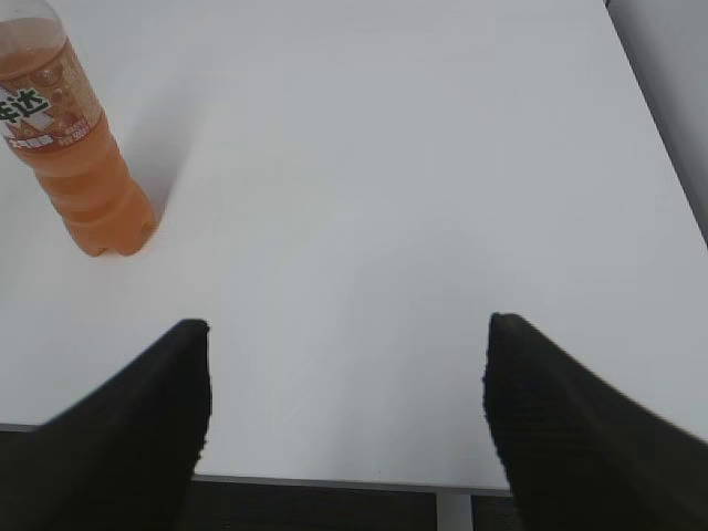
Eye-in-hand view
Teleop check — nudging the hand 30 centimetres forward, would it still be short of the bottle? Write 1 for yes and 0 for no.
0
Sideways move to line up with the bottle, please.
Left: 17.5 centimetres.
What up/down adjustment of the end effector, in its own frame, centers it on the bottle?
Up: 0.6 centimetres.
